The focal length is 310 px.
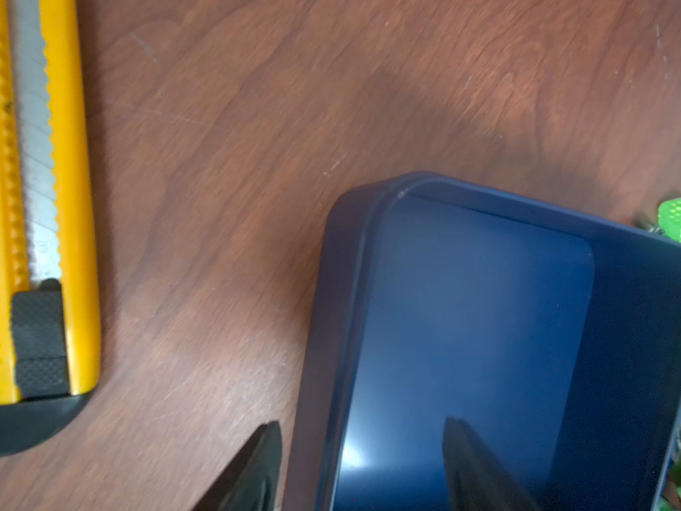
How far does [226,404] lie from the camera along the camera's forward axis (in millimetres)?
144

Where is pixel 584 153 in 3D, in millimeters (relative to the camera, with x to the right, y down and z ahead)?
(151, -59, 176)

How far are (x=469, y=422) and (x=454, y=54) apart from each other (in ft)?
0.62

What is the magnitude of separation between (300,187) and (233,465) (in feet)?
0.32

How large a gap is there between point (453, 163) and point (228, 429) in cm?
16.3

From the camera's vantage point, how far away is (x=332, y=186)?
0.466 ft

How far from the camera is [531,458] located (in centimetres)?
18.9

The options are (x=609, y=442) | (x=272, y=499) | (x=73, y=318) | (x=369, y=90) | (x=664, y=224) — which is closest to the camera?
(x=272, y=499)

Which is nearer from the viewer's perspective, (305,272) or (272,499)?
(272,499)

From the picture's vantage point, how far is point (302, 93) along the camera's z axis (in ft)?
0.44

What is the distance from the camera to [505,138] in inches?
6.34

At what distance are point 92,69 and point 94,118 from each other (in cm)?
1.6

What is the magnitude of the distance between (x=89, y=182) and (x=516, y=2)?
20.9 cm

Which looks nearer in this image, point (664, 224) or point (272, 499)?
point (272, 499)

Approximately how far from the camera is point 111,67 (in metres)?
0.12

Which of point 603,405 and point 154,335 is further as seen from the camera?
point 603,405

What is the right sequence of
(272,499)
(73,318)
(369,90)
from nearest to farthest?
1. (272,499)
2. (73,318)
3. (369,90)

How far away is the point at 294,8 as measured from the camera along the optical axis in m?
0.13

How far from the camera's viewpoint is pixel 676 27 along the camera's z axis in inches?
7.18

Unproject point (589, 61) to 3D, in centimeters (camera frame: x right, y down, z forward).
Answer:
(14.8, -10.8, 16.9)

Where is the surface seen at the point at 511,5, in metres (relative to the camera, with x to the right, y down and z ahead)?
(0.090, -0.122, 0.152)

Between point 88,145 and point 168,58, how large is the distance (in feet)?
0.14

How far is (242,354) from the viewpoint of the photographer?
0.467ft
